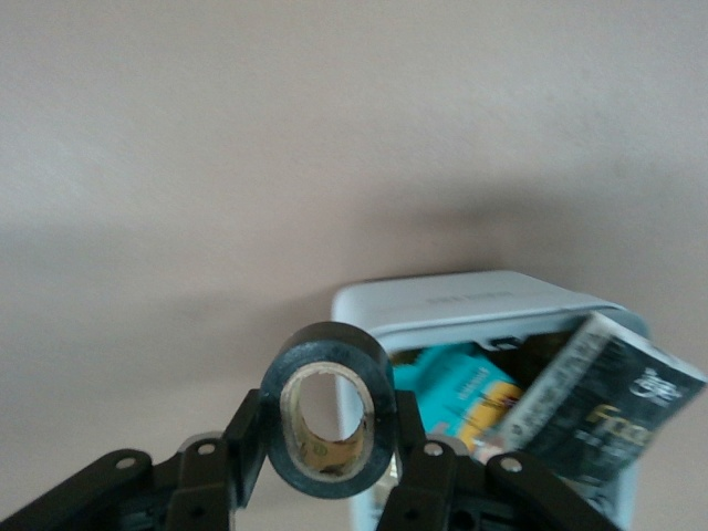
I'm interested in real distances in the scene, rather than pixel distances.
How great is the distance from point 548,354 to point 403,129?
0.169 m

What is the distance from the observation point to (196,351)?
11.78 inches

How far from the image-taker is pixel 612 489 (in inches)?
8.74

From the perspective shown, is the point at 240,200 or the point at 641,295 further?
the point at 641,295

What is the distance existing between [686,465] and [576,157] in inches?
11.76

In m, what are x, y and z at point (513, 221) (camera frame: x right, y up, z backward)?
(0.115, 0.036, -0.314)

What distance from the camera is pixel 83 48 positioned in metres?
0.253

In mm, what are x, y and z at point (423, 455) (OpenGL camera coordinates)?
(17, -49, -114)

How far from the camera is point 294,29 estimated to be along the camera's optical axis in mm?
267

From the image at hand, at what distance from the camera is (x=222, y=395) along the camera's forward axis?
0.308 meters

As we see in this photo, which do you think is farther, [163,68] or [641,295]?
[641,295]

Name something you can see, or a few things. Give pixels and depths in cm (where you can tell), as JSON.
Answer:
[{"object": "bin", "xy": [443, 297], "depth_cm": 25.1}, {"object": "black tape ring", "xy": [331, 340]}]

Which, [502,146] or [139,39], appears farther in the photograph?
[502,146]

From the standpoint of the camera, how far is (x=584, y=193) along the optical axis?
0.318 m

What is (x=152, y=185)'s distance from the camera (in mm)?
274

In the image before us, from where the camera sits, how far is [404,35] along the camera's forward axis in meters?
0.277

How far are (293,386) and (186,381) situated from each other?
191 mm

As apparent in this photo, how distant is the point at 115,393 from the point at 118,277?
3.28 inches
